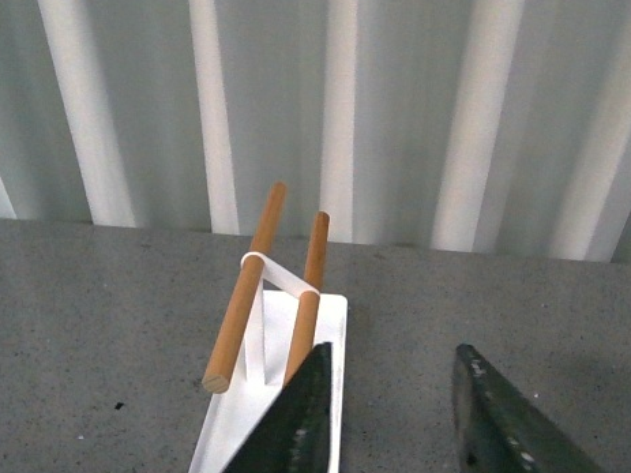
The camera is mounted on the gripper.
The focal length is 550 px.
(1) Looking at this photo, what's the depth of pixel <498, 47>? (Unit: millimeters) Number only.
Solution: 543
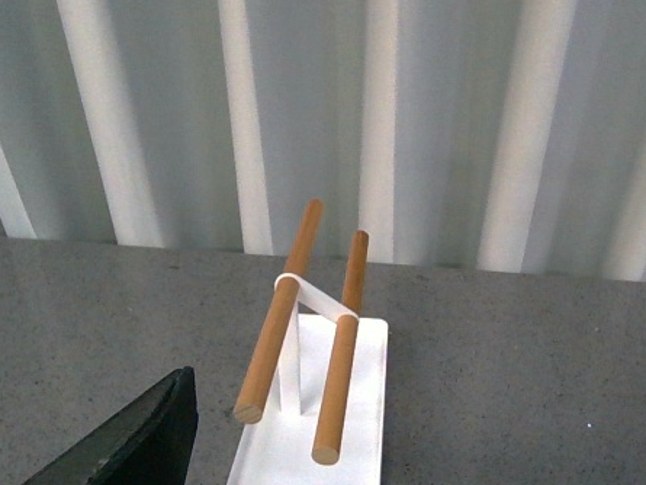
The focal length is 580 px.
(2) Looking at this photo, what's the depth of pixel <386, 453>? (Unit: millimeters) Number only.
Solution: 435
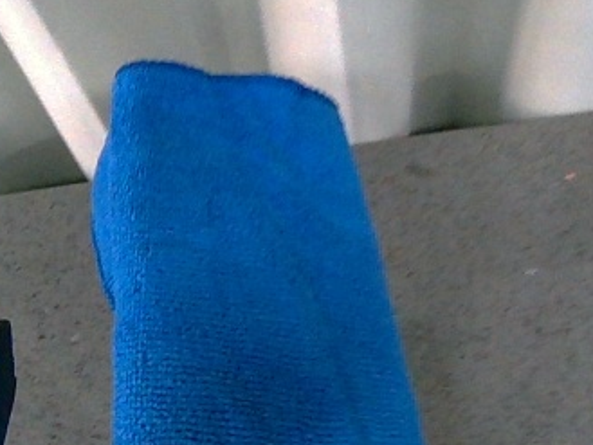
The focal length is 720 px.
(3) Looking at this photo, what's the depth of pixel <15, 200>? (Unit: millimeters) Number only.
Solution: 457
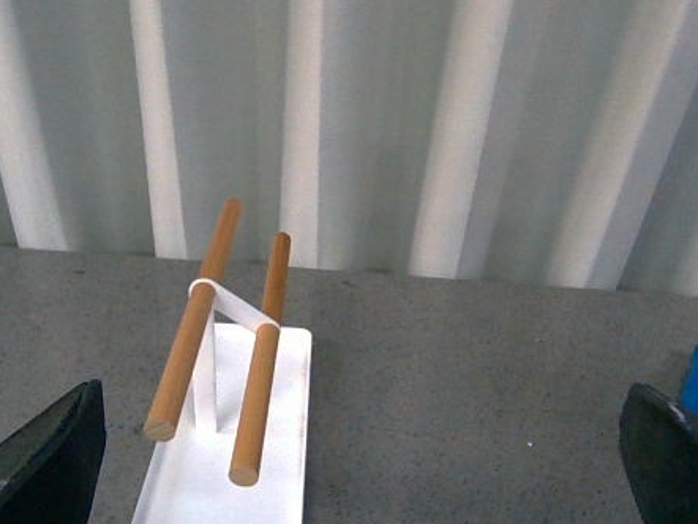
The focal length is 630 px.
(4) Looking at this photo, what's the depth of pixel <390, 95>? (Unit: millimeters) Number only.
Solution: 618
